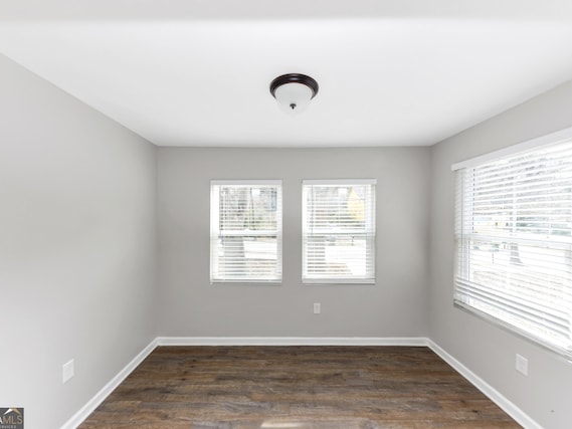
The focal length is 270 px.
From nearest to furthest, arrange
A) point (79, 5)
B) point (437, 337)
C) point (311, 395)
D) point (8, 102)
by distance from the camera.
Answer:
point (79, 5) → point (8, 102) → point (311, 395) → point (437, 337)

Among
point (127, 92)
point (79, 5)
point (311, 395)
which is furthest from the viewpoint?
point (311, 395)

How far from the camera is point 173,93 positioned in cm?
189

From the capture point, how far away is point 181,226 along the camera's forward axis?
3.31 metres

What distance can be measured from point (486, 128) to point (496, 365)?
6.62 ft

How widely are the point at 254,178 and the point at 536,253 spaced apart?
2643 mm

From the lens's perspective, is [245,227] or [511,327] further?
[245,227]

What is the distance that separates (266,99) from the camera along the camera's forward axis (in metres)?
1.98

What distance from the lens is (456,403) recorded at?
229cm

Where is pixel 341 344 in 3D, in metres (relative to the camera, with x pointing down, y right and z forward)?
(1.56, 0.66, 3.31)

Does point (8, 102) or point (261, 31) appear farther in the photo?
point (8, 102)

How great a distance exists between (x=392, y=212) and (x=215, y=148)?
2278 mm

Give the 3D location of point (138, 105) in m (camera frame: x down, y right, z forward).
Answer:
(-0.84, -1.15, 2.11)

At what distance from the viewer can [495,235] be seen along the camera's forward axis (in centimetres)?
240

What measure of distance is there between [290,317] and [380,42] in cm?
292

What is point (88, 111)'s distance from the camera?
2119 mm

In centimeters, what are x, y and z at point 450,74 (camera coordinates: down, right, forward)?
(-83, 98, 165)

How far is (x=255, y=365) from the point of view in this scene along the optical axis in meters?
2.85

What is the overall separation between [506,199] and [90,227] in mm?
3368

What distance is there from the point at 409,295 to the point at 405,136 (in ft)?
6.13

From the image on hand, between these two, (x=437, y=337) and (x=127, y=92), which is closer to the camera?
(x=127, y=92)

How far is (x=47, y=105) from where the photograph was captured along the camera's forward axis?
1.75 m

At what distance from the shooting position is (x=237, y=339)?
10.8 ft
